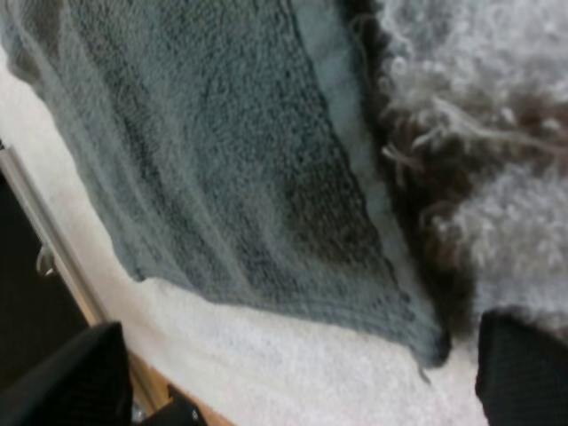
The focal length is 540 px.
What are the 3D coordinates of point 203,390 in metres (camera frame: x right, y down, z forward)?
(-0.058, 0.114, 0.364)

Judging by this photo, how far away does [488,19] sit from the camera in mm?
80

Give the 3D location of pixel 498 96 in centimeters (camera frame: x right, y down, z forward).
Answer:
(3.2, -2.0, 8.5)

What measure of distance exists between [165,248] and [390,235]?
0.16 m

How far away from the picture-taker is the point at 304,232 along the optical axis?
0.471ft

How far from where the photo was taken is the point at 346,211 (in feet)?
0.41

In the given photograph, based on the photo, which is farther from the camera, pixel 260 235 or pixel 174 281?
pixel 174 281

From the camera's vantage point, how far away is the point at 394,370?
15.4 centimetres

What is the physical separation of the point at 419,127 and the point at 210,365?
250 mm

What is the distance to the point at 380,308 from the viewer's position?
0.441ft

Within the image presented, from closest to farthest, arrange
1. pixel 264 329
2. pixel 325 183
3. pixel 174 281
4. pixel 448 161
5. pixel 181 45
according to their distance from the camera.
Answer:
pixel 448 161
pixel 325 183
pixel 181 45
pixel 264 329
pixel 174 281

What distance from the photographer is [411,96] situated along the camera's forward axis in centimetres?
9.8

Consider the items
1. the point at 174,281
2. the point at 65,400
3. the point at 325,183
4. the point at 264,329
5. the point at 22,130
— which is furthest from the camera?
the point at 22,130

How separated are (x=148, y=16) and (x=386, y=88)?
93 millimetres

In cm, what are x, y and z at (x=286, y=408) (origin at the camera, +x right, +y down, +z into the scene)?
(-0.2, 8.6, 25.0)

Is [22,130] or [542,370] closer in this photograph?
[542,370]

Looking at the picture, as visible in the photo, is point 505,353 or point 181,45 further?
point 181,45

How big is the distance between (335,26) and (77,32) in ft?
0.50

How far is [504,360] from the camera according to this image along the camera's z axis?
9.4 centimetres

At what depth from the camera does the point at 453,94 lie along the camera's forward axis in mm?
91

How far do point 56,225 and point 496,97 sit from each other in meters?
0.51

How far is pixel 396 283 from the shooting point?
12.4 cm

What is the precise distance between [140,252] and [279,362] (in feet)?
0.39
